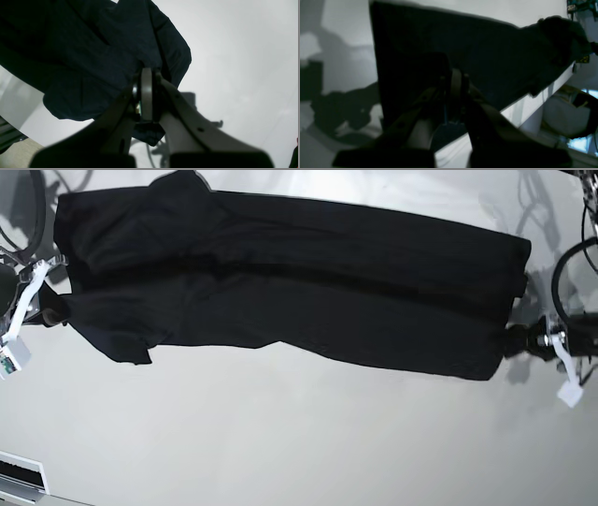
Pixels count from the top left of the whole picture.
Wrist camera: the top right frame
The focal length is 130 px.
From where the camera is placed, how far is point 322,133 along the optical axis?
5.66 inches

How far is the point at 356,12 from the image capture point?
14.4 centimetres

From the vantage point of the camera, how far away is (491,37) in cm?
27.8

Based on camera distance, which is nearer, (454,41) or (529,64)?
(454,41)

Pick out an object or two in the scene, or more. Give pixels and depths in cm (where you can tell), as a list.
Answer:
- white table (342,35): 14.0 cm
- black t-shirt (462,47)

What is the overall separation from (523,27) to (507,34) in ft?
0.258

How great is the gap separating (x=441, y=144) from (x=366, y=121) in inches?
5.42

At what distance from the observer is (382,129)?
0.579 feet

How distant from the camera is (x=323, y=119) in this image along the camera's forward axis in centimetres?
14.3

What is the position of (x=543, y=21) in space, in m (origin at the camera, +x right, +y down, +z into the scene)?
(0.305, -0.210, 0.413)

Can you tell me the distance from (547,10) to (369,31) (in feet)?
1.775

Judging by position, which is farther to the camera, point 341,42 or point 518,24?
point 518,24

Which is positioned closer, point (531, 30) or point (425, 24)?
point (425, 24)

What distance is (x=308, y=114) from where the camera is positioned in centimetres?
13.5

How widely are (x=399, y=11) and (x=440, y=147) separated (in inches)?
9.21

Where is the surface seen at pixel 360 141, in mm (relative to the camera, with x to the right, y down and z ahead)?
(-122, 76, 168)

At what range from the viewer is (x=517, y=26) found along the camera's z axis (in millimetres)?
330

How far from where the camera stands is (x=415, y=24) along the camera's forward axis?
16.9cm
